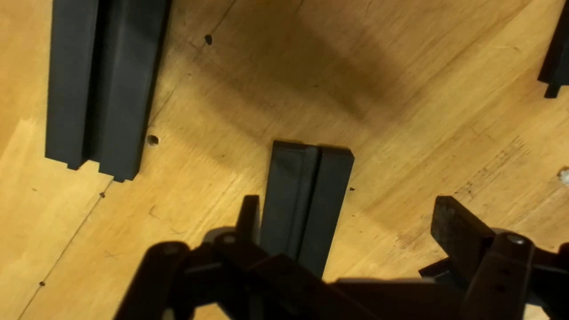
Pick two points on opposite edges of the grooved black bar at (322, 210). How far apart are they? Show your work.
Actual span ≈ 2.6 cm
Edge pixels: (309, 208), (339, 214)
Span in pixels = sqrt((339 - 309)^2 + (214 - 208)^2) = 31 px
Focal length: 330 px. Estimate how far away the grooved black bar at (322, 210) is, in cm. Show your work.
Depth = focal length * actual span / span in pixels = 330 * 2.6 / 31 = 27.7 cm
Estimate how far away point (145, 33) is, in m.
0.208
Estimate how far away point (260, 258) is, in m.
0.100
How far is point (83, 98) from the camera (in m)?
0.223
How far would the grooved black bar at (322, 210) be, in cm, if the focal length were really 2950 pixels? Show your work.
Depth = focal length * actual span / span in pixels = 2950 * 2.6 / 31 = 247.4 cm
